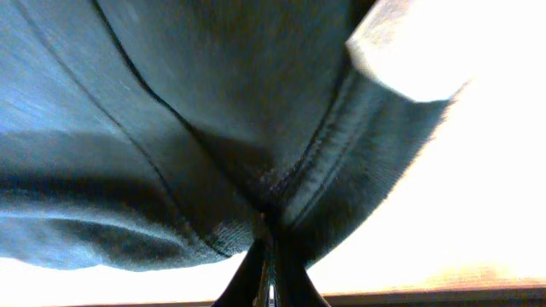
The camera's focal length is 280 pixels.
- When you look at this photo, can you tell me which of the two, the point at column 513, row 248 or the point at column 545, row 211, is positioned farther away from the camera that took it?
A) the point at column 545, row 211 B) the point at column 513, row 248
- B
- When you look at this photo, can you tell me which of the two, the point at column 489, row 203 or the point at column 252, row 277, is positioned farther away from the camera that took it?
A) the point at column 489, row 203 B) the point at column 252, row 277
- A
- When you look at this photo, can you tell me which of the two, the point at column 513, row 218 or the point at column 291, row 283, is positioned farther away from the camera that took it?
A) the point at column 291, row 283 B) the point at column 513, row 218
- B
- At what distance from the camera does the point at column 514, row 222 appear?
A) 49.6 centimetres B) 7.7 centimetres C) 14.3 centimetres D) 26.6 centimetres
- C
